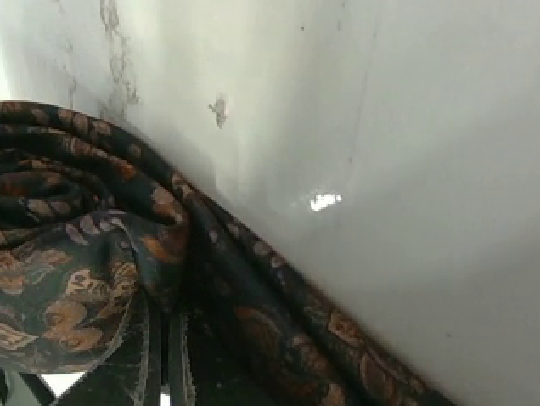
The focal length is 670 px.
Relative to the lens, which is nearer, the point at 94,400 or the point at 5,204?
the point at 94,400

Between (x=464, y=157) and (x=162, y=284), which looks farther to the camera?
(x=162, y=284)

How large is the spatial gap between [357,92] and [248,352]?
2.11 inches

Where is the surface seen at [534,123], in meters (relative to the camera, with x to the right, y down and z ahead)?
(0.026, -0.008, 0.071)

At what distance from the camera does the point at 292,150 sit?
10.2cm

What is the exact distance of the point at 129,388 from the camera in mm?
88

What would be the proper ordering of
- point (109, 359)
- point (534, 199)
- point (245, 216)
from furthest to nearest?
point (245, 216)
point (109, 359)
point (534, 199)

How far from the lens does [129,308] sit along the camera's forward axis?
0.13 metres

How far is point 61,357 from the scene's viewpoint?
0.14m

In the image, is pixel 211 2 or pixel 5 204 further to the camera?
pixel 5 204

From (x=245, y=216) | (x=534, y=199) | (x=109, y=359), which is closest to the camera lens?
(x=534, y=199)

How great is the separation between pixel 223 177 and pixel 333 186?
0.03 meters

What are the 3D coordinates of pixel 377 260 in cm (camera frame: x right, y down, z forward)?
(1.5, 0.8, 9.8)

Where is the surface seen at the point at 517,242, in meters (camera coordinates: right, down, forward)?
(0.028, 0.004, 0.079)

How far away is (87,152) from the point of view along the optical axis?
0.446 ft

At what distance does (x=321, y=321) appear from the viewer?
10.9 cm

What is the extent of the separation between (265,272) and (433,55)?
0.172ft

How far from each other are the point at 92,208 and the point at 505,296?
0.270 feet

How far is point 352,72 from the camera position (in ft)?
0.28

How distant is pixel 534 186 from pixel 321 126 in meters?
0.03

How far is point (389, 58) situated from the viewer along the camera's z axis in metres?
0.08

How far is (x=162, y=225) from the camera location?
0.404 feet

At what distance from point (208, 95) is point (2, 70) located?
98 mm
